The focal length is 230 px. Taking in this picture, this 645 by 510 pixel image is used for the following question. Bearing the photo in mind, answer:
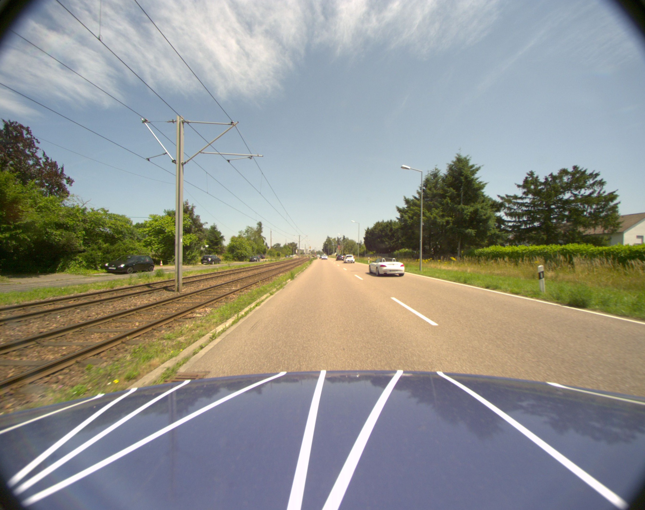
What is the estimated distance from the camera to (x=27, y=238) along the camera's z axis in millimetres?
12729

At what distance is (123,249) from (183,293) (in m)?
15.3

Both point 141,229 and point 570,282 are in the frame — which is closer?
point 570,282

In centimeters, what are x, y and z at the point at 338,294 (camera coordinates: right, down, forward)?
(59, 147, 890)

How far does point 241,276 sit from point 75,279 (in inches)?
413

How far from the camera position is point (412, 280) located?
1288cm

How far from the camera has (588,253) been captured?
15175 millimetres

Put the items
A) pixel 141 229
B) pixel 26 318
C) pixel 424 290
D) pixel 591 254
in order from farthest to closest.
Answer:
pixel 141 229, pixel 591 254, pixel 424 290, pixel 26 318

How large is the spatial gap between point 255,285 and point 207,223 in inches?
950

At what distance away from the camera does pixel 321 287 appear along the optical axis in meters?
11.3

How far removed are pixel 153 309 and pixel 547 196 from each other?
46.4 meters

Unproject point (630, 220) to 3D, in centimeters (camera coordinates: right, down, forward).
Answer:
(4852, -584, 3578)

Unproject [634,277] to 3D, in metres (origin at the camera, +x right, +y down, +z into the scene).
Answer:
(11.58, 0.72, 8.44)

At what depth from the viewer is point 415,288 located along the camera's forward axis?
1018 cm

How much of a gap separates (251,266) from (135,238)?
39.6ft

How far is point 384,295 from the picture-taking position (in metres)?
8.55

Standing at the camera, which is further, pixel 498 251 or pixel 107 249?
pixel 498 251

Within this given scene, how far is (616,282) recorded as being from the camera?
856 centimetres

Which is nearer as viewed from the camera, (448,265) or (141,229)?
(448,265)

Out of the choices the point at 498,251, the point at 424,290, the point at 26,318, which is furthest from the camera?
the point at 498,251

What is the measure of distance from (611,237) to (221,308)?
58086mm

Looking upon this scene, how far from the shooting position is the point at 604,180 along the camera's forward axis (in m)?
29.9

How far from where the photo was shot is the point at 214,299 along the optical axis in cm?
892
